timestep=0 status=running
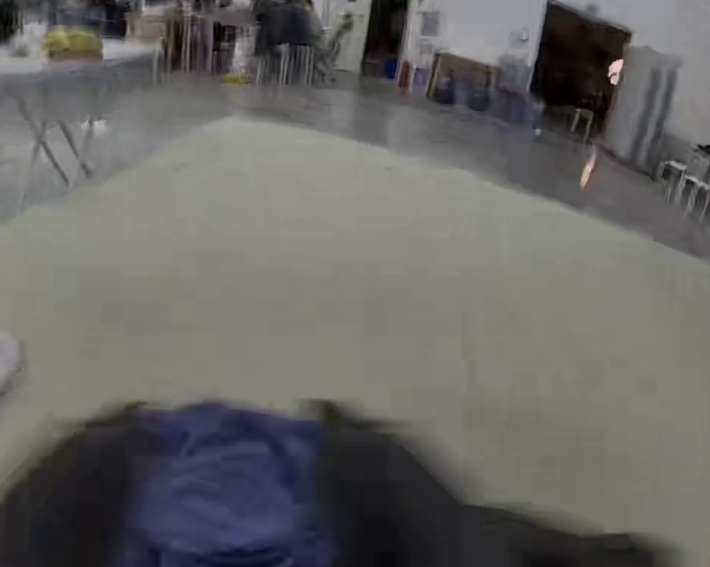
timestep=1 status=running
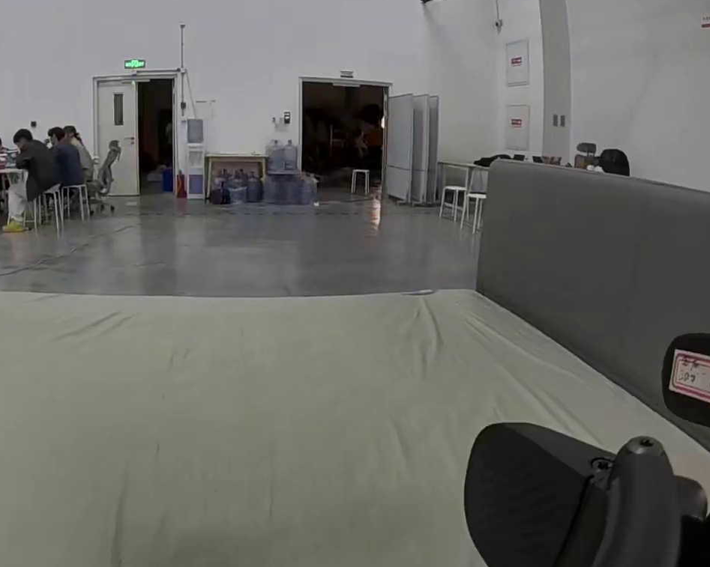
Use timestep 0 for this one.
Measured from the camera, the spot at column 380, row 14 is 6.0 m away.
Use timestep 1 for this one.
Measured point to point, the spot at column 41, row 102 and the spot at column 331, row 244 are 5.4 m apart.
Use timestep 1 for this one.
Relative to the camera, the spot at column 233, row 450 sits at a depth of 0.7 m.
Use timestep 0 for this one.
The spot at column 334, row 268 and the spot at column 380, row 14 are 6.8 m apart.
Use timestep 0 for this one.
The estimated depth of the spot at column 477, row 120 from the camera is 5.5 m.
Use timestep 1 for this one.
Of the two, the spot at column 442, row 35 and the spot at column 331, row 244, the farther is the spot at column 442, row 35.
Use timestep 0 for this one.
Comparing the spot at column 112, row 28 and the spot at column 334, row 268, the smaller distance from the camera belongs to the spot at column 334, row 268.
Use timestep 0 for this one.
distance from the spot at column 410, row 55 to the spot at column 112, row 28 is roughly 4.4 m
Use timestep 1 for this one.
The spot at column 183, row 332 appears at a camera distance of 1.2 m.
